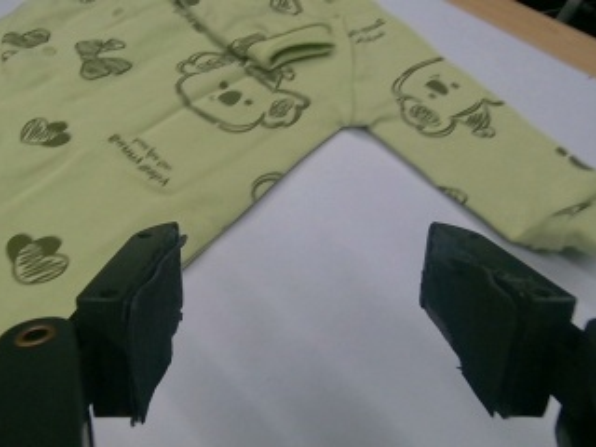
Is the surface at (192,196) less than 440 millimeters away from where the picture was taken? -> yes
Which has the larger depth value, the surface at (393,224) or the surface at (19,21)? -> the surface at (19,21)
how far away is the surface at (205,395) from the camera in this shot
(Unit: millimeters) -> 161 millimeters
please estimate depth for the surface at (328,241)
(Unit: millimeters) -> 210 millimeters
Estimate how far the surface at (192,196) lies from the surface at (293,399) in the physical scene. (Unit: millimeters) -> 111 millimeters
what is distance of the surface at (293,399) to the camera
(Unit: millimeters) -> 165 millimeters
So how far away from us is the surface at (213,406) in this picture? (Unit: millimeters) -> 159 millimeters
